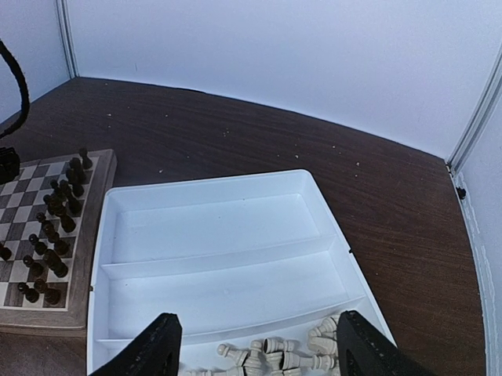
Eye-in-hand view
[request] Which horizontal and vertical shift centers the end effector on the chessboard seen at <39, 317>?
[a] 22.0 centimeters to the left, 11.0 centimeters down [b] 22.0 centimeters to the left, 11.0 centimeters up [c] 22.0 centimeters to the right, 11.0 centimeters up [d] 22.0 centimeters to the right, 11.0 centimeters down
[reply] a
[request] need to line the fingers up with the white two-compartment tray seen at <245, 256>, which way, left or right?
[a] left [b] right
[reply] a
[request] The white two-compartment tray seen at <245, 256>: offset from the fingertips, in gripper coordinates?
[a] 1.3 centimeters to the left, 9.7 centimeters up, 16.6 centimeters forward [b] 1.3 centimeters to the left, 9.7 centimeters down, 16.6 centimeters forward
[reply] b
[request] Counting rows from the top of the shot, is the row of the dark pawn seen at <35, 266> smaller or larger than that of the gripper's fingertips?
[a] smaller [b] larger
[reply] a
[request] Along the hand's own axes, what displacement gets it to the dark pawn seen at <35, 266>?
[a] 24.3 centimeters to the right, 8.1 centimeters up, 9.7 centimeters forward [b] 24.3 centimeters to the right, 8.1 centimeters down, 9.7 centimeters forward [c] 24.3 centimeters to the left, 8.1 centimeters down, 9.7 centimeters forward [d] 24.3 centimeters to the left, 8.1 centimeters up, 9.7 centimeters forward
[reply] c
